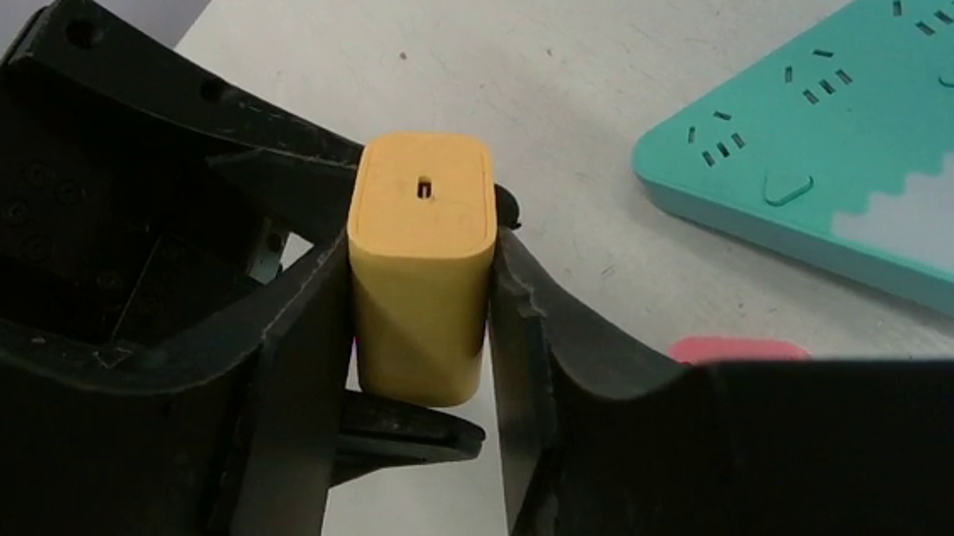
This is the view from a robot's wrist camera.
Query: To find the teal power strip in a copy of this photo flipped top-to-bottom, should you look on the left or right? Return JSON.
Result: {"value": "right"}
Query: If a cloth is pulled across the picture starting from the right edge, which gets covered first: the teal power strip or the yellow plug? Return JSON.
Result: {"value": "the teal power strip"}
Query: If the two objects were slid sideways until they lined up along the camera's line of sight, which would be blocked from view, the yellow plug or the teal power strip? Return JSON.
Result: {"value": "the teal power strip"}
Query: If the yellow plug were put where the teal power strip is and the teal power strip where the yellow plug is, would the teal power strip be moving away from the camera? Return JSON.
Result: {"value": "no"}
